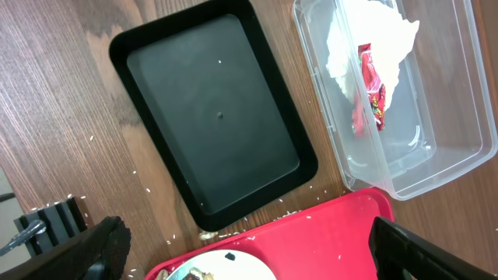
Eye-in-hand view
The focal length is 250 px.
[INFO] end effector to the red tray near (310, 245) axial: 21.6 cm
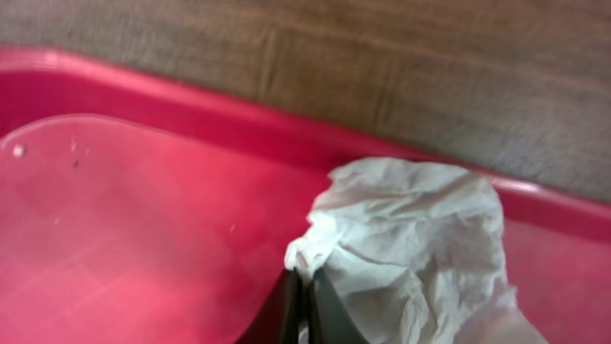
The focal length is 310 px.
[INFO] end effector to the red tray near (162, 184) axial: 0.6 cm
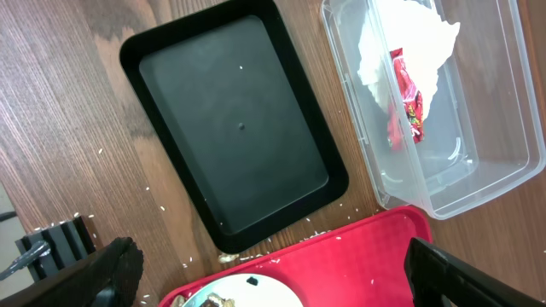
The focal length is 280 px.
[INFO] end effector to the black tray near (213, 68) axial: 28.6 cm
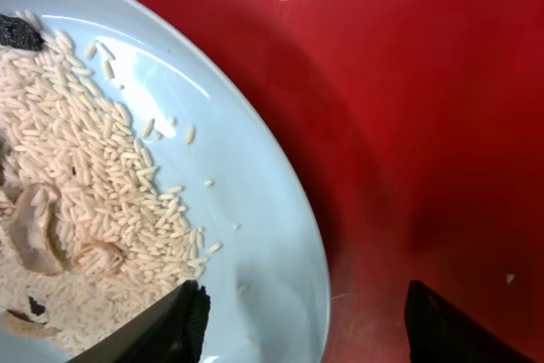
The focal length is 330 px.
[INFO] end effector to the plate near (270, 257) axial: 1.8 cm
